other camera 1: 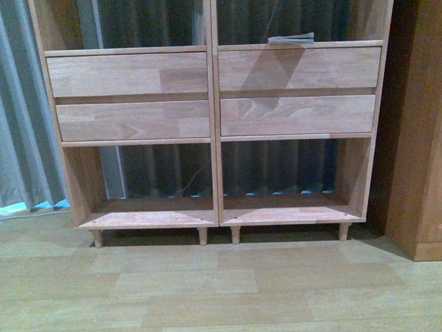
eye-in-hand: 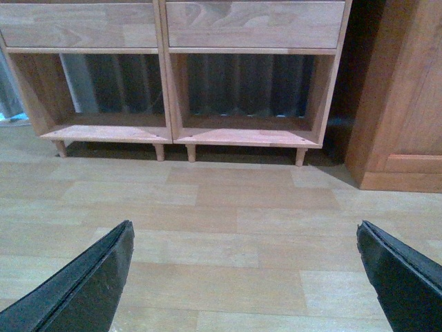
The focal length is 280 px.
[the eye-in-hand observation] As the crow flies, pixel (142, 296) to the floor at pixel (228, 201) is 425 mm.
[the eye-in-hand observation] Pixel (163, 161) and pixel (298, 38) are 707 mm apart.
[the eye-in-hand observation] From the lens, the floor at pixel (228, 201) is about 974 mm away.
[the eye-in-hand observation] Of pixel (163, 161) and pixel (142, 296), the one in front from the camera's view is pixel (142, 296).
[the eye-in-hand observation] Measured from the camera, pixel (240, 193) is 1003 mm away.
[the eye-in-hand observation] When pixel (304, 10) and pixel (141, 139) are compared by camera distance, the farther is pixel (141, 139).
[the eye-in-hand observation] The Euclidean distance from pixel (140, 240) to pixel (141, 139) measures 472 mm.
